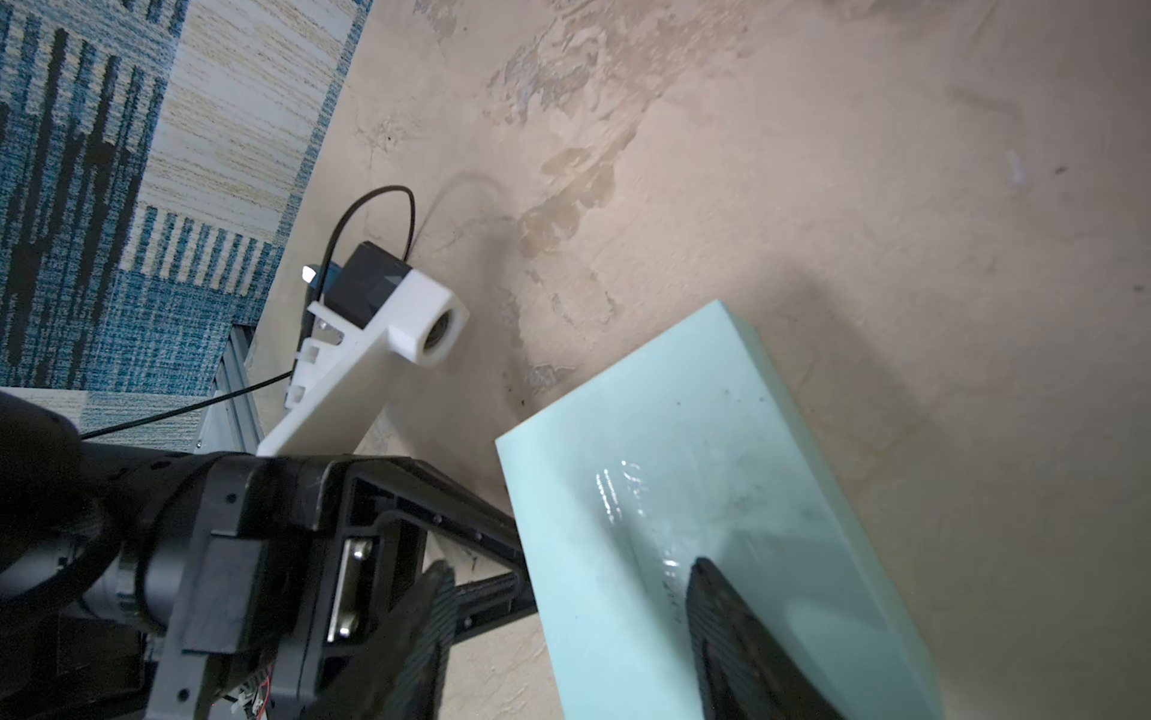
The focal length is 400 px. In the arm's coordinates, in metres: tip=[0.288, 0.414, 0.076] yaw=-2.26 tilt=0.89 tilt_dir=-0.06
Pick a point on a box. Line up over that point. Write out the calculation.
Box: at (654, 468)
Going straight down, the gripper lands at: (624, 563)
Gap right in the picture ~ 0.012 m
Gap up in the picture ~ 0.025 m
Picture right, in the arm's axes = (cos(yaw), sin(yaw)) = (cos(-2.26), sin(-2.26)) = (-0.636, -0.772)
Picture up, in the arm's axes = (-sin(yaw), cos(yaw)) = (0.772, -0.636)
Move = gap right * picture right + gap up * picture up = 0.012 * (-0.636, -0.772) + 0.025 * (0.772, -0.636) = (0.012, -0.025) m
Goal = tip + move = (0.288, 0.414) + (0.012, -0.025) = (0.300, 0.389) m
Distance to move = sqrt(0.012**2 + (-0.025)**2) = 0.028 m
Lined up already (within 0.02 m)? 0.028 >= 0.02, so no
